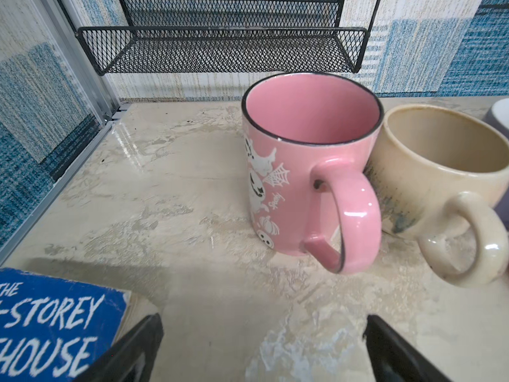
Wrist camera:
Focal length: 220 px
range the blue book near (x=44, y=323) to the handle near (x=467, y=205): 26.9cm.
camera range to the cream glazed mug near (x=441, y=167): 13.6cm.
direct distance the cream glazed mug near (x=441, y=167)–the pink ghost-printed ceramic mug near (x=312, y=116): 9.3cm.
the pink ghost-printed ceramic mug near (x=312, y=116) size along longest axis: 12.4cm.
